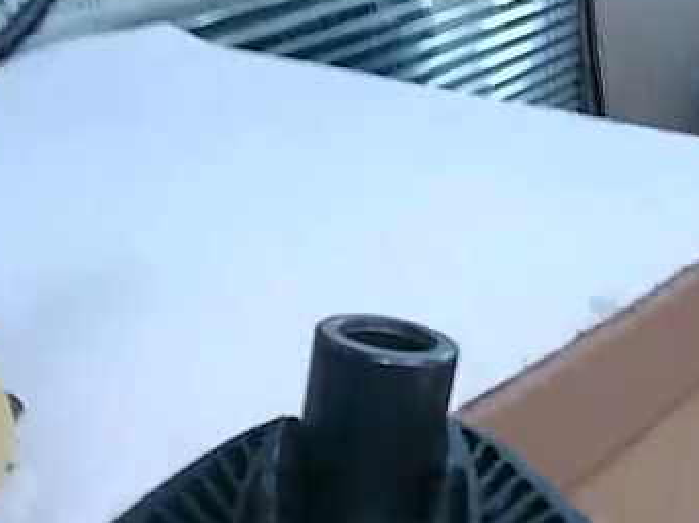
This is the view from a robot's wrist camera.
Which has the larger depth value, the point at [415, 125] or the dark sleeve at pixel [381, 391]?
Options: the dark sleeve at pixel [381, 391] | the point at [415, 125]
the point at [415, 125]
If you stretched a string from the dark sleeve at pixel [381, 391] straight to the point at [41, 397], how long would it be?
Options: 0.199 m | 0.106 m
0.199 m
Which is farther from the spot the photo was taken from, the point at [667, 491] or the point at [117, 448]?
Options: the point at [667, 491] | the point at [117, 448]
the point at [117, 448]
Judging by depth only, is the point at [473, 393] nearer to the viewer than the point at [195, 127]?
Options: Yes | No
Yes
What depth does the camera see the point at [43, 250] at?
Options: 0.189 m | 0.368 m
0.368 m
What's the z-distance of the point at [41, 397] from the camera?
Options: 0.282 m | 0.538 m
0.282 m
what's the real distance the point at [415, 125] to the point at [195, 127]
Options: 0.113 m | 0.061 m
0.113 m
